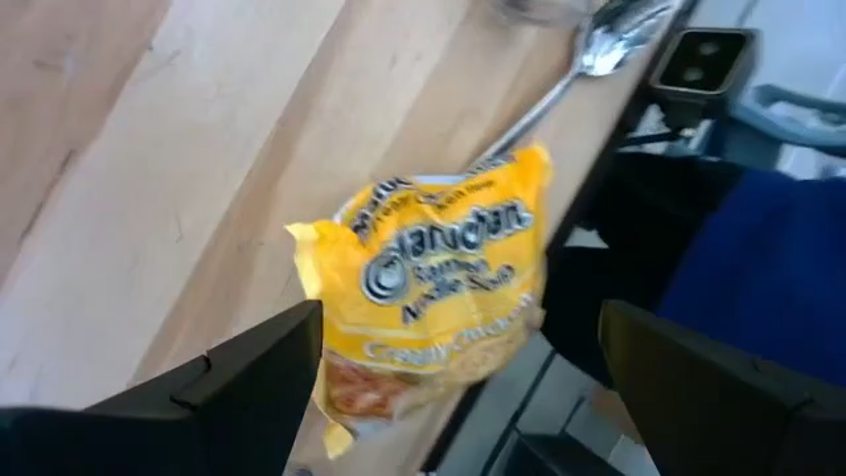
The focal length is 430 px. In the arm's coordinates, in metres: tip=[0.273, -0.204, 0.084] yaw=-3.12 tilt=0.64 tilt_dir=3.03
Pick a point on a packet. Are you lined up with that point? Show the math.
Packet: at (421, 266)
Spot straight below the gripper: (355, 239)
Gap right in the picture ≈ 0.025 m
Gap up in the picture ≈ -0.016 m
Picture right, in the arm's axes = (cos(yaw), sin(yaw)) = (cos(-3.12), sin(-3.12)) = (-1.000, -0.022)
Picture up, in the arm's axes = (-sin(yaw), cos(yaw)) = (0.022, -1.000)
Move = gap right × picture right + gap up × picture up = 0.025 × (-1.000, -0.022) + (-0.016) × (0.022, -1.000) = (-0.025, 0.015) m
Target = tip + move = (0.273, -0.204) + (-0.025, 0.015) = (0.248, -0.189) m
Distance to move = √((-0.025)² + 0.015²) = 0.029 m
Lined up (within 0.02 m)? 0.029 ≥ 0.02, so no
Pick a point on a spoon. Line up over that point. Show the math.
Spoon: at (615, 32)
Spot straight below the gripper: (355, 239)
Gap right in the picture ≈ 0.172 m
Gap up in the picture ≈ 0.070 m
Picture right, in the arm's axes = (cos(yaw), sin(yaw)) = (cos(-3.12), sin(-3.12)) = (-1.000, -0.022)
Picture up, in the arm's axes = (-sin(yaw), cos(yaw)) = (0.022, -1.000)
Move = gap right × picture right + gap up × picture up = 0.172 × (-1.000, -0.022) + 0.070 × (0.022, -1.000) = (-0.170, -0.074) m
Target = tip + move = (0.273, -0.204) + (-0.170, -0.074) = (0.103, -0.278) m
Distance to move = √((-0.170)² + (-0.074)²) = 0.185 m
Lined up to begin with (within 0.02 m)? 0.185 ≥ 0.02, so no
